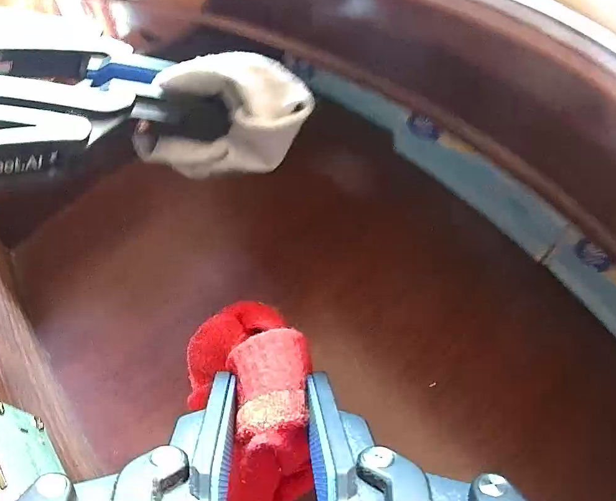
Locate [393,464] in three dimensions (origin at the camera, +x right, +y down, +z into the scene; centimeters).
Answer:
(2.1, 4.9, 7.7)

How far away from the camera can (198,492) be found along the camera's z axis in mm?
68

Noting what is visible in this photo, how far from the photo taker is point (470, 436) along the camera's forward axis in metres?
0.207

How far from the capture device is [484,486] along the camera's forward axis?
6.9cm

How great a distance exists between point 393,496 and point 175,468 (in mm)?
48

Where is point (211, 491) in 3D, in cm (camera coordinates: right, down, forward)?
(-2.0, 5.2, 6.9)

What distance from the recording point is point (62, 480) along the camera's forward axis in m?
0.060

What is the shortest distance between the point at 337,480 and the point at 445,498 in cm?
2.7

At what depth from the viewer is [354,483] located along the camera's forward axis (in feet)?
0.242

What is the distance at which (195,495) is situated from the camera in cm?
6.8

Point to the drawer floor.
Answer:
(387, 292)

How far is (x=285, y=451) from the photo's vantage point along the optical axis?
0.099 metres

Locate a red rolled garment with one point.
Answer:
[263, 398]

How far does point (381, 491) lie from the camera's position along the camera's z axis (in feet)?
0.237
